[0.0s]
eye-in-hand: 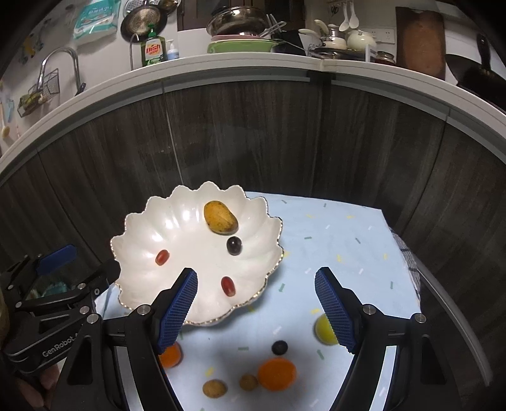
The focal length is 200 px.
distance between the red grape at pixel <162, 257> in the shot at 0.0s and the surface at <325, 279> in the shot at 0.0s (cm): 29
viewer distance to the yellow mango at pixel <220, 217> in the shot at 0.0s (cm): 34
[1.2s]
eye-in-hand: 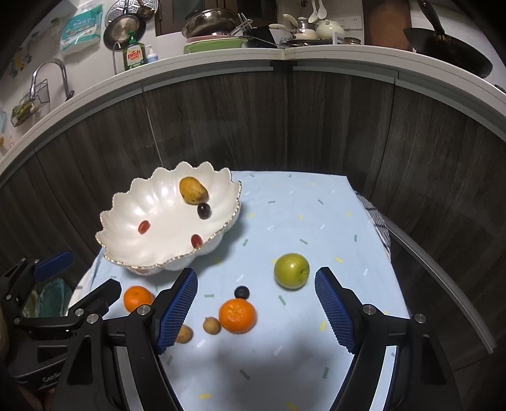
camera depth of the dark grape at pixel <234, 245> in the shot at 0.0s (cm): 32
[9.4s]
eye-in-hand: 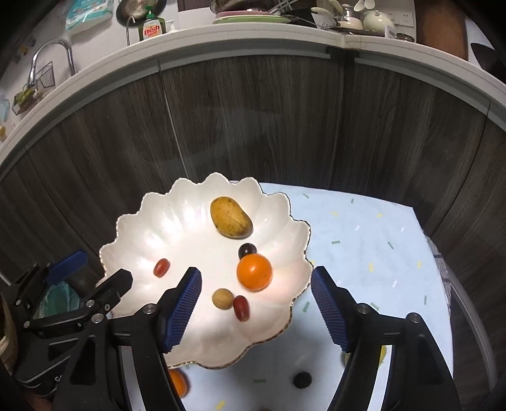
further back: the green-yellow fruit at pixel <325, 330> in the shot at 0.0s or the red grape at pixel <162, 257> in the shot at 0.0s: red grape
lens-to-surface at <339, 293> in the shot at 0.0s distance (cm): 8
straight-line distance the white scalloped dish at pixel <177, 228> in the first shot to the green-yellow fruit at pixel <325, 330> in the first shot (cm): 32
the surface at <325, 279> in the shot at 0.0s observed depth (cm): 10
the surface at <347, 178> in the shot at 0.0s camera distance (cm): 52
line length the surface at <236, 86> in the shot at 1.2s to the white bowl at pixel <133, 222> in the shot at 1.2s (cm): 46
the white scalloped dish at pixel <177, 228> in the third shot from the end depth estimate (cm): 37
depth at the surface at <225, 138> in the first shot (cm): 47
